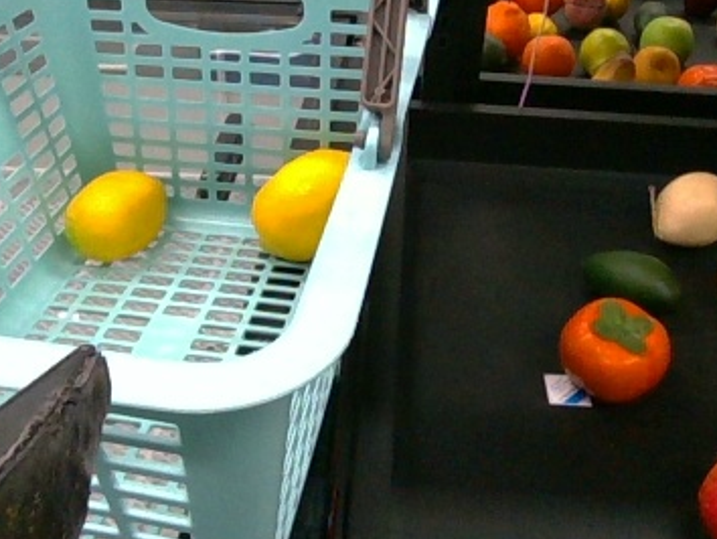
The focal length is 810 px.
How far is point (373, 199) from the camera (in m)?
0.273
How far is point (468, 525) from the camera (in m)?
0.565
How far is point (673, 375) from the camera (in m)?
0.695
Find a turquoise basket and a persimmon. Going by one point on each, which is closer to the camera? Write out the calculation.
Turquoise basket: at (227, 333), depth: about 49.2 cm
Persimmon: at (610, 347), depth: about 64.6 cm
Depths: 49.2 < 64.6
Closer to the camera: turquoise basket
